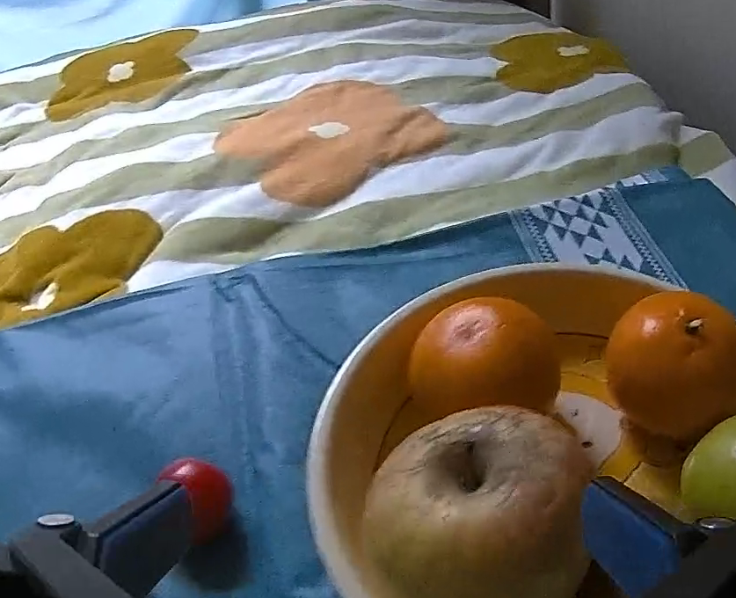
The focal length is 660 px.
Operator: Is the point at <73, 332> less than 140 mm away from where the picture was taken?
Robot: nope
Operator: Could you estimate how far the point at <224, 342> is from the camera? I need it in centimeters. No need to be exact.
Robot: 32 cm
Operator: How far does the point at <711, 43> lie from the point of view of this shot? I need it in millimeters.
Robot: 909 mm
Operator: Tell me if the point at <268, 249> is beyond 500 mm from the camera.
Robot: yep
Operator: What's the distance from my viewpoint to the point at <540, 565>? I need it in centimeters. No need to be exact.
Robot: 16 cm
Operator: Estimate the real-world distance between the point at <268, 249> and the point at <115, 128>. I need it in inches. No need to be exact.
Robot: 16 in
